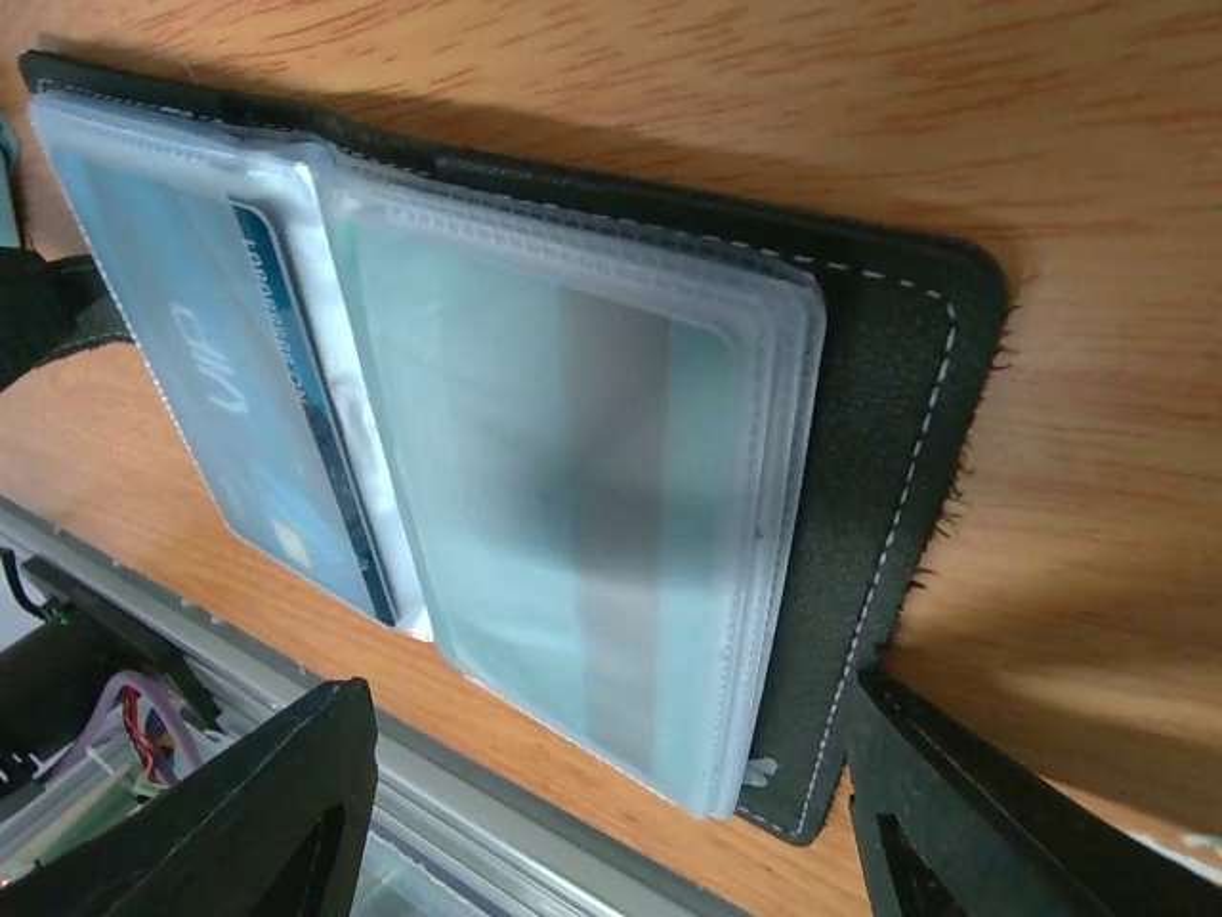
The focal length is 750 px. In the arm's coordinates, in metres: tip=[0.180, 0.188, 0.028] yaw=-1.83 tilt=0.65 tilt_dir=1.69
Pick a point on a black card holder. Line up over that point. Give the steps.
Black card holder: at (913, 300)
Spot straight below the gripper: (653, 665)
Offset right in the image ≈ 0.018 m
Offset up in the image ≈ 0.056 m
Image right, in the arm's axes = (cos(yaw), sin(yaw)) = (cos(-1.83), sin(-1.83)) = (-0.256, -0.967)
Image up, in the arm's axes = (-sin(yaw), cos(yaw)) = (0.967, -0.256)
Move = offset right × image right + offset up × image up = 0.018 × (-0.256, -0.967) + 0.056 × (0.967, -0.256) = (0.050, -0.032) m
Target = tip + move = (0.180, 0.188) + (0.050, -0.032) = (0.230, 0.156) m
Length of the move = √(0.050² + (-0.032)²) = 0.059 m
Lined up before the move (within 0.02 m)? 0.059 ≥ 0.02, so no
